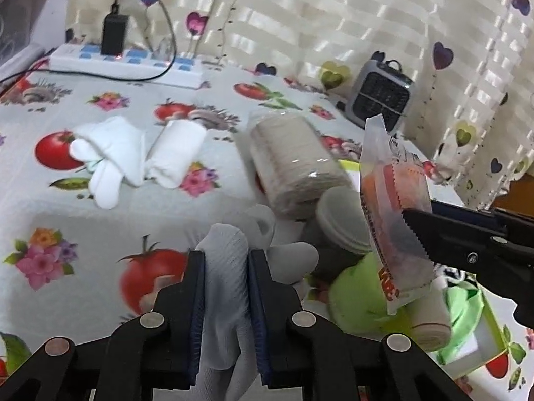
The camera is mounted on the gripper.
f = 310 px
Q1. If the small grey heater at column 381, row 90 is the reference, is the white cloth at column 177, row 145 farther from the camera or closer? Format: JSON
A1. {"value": "closer"}

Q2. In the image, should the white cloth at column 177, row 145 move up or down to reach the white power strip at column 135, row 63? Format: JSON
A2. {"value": "up"}

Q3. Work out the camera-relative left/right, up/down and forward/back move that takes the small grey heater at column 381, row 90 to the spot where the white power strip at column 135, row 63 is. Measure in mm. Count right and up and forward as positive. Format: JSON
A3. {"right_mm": -433, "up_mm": 17, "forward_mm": -58}

